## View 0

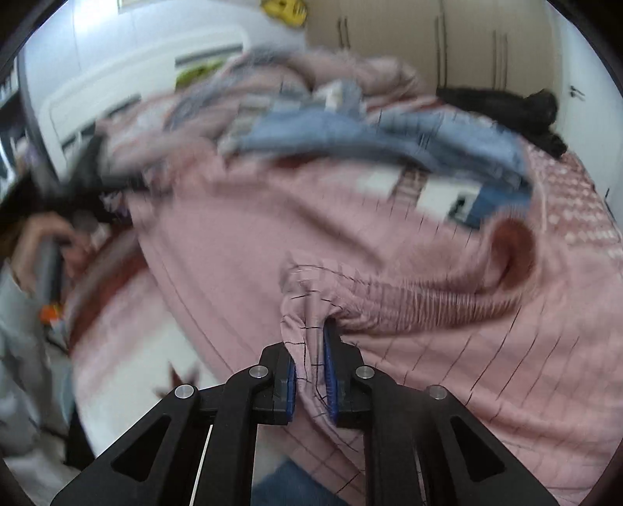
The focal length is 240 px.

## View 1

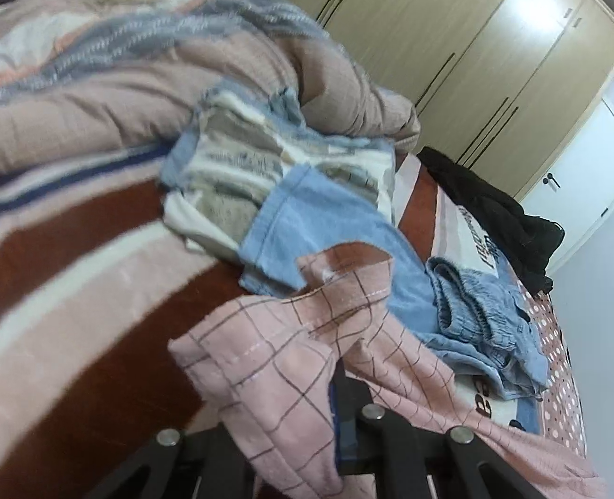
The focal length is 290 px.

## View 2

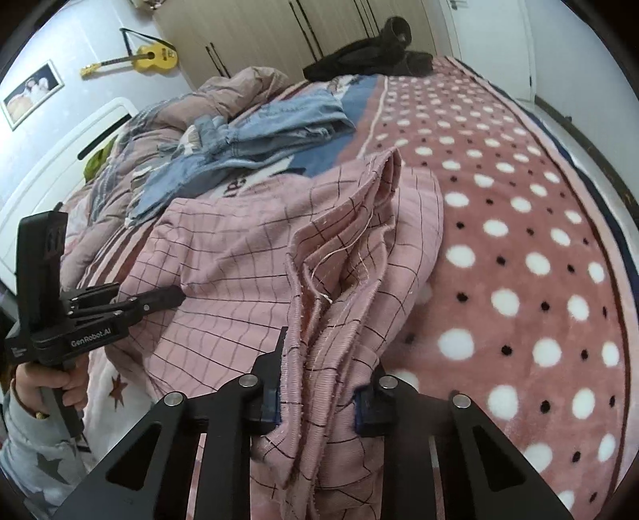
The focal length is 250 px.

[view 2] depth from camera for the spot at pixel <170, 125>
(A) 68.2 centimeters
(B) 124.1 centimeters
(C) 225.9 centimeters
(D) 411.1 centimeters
A
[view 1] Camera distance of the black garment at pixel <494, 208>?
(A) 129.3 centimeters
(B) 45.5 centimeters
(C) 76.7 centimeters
C
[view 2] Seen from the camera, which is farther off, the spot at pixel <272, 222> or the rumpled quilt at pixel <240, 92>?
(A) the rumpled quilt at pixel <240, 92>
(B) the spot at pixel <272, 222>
A
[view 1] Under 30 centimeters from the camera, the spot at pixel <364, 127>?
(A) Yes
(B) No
B
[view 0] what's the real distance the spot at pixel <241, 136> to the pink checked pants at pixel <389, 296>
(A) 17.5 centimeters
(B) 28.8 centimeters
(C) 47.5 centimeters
C
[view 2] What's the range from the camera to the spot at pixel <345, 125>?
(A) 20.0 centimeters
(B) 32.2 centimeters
B
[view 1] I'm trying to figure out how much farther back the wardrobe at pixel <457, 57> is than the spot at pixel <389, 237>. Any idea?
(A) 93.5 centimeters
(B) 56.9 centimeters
A
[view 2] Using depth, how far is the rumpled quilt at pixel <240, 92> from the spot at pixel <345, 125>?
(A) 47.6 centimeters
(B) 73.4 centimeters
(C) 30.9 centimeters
B
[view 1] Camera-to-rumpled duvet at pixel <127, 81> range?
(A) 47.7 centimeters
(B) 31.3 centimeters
B
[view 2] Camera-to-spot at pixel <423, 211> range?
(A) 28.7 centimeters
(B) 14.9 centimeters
B
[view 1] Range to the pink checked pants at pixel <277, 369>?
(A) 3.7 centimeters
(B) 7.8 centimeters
B
